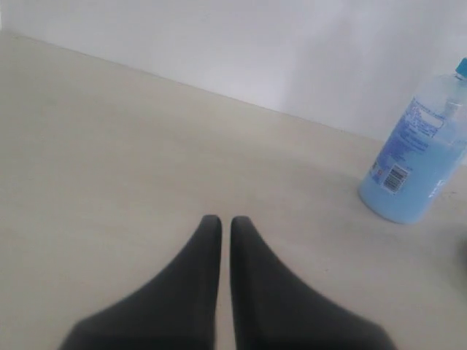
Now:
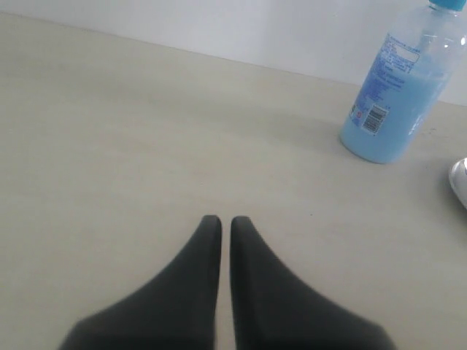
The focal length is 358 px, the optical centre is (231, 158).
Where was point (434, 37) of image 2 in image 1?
[459, 106]
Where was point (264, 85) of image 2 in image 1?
[287, 133]
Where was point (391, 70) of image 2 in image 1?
[415, 133]
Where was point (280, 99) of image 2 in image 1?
[302, 148]
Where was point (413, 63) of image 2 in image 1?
[437, 129]
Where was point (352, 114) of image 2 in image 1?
[372, 170]
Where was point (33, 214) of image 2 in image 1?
[56, 239]
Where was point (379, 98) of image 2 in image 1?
[401, 159]
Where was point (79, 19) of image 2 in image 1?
[119, 56]
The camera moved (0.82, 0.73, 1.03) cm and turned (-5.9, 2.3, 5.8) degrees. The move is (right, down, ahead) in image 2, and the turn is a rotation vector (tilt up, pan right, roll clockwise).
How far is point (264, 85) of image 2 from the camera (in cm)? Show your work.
Match in image 1: (287, 133)
Lens distortion: small
Corrected for the turn = (287, 133) rotated by (5.9, -2.3, -5.8) degrees = (268, 91)
Shift in y = 91 - 85 = 6 px, too small to triangulate
Depth ~ 61.6 cm
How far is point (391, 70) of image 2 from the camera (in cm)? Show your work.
Match in image 1: (415, 133)
Lens distortion: small
Corrected for the turn = (415, 133) rotated by (5.9, -2.3, -5.8) degrees = (395, 79)
Shift in y = 79 - 70 = 9 px, too small to triangulate
Depth ~ 42.7 cm
